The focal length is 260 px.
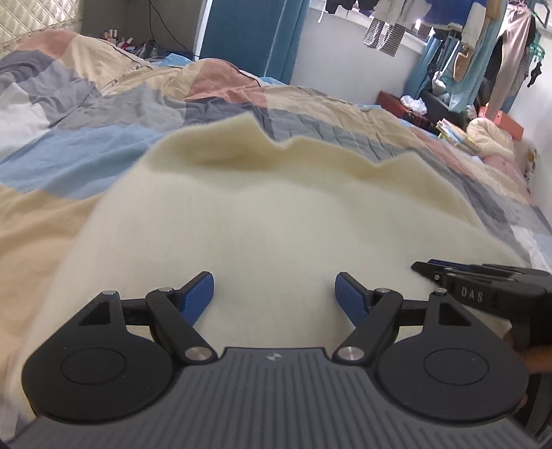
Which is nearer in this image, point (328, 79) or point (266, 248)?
point (266, 248)

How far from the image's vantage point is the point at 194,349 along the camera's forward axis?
0.062 m

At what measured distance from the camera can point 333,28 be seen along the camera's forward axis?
1.698 meters

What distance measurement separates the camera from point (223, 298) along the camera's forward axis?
151 mm

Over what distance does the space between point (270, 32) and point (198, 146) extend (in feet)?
3.777

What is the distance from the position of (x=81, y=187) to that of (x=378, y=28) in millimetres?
2064

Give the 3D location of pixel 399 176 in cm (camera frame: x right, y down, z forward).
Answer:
(17.3, -5.8, 33.4)

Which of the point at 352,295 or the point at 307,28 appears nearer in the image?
the point at 352,295

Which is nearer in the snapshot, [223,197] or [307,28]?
[223,197]

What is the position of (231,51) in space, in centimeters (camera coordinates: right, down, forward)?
(-22.6, -83.6, 110.3)

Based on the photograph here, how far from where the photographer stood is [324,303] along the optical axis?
162 mm

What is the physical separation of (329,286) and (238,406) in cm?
14.0

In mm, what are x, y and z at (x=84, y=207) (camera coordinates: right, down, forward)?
(-187, -10, 204)

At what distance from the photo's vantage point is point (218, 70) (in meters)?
0.516

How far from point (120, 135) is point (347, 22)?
2.164 metres

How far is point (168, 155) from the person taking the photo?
252mm

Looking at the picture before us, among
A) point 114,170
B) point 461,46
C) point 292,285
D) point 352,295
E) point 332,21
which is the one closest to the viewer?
point 352,295

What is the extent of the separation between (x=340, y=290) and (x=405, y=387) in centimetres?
9.5

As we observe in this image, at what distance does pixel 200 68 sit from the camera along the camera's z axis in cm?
49.1

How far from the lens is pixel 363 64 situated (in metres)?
1.921

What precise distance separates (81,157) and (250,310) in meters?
0.293

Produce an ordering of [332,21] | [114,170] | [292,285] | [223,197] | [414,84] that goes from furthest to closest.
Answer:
[414,84] → [332,21] → [114,170] → [223,197] → [292,285]

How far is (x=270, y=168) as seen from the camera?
285mm
